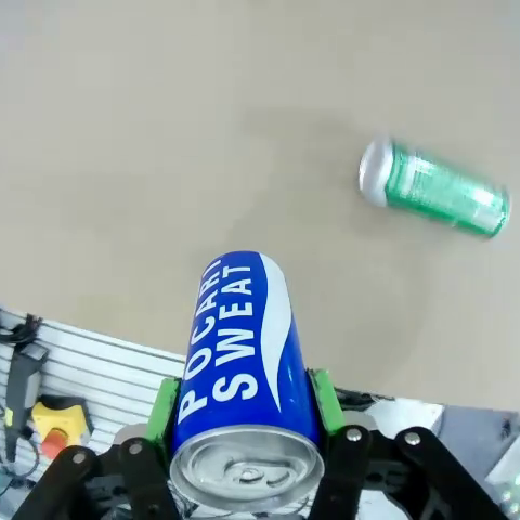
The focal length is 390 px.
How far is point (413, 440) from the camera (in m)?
0.115
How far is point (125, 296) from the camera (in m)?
0.359
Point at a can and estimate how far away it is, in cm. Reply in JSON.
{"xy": [246, 430], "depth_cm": 11.2}
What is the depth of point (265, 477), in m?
0.123
